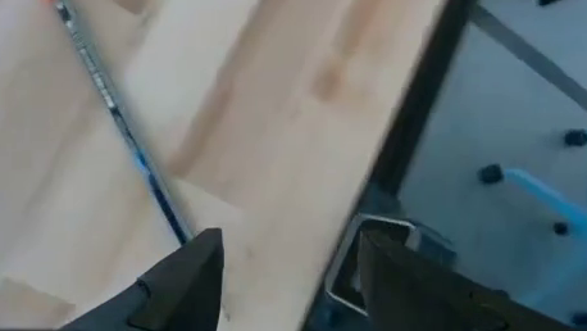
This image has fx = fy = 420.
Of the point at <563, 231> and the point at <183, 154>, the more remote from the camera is the point at <563, 231>.
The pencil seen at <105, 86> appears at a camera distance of 7.0 inches.
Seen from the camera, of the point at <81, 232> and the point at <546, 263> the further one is the point at <546, 263>.
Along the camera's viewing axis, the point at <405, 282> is 3.2 inches out.
